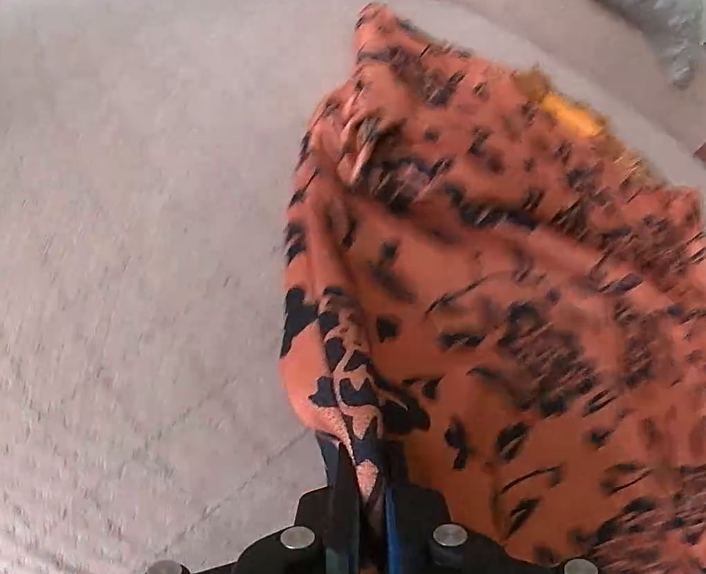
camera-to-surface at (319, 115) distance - 24.2 centimetres
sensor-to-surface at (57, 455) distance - 12.7 centimetres
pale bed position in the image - (53, 255)
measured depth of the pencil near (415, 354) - Not in frame
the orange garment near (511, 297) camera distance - 21.9 centimetres
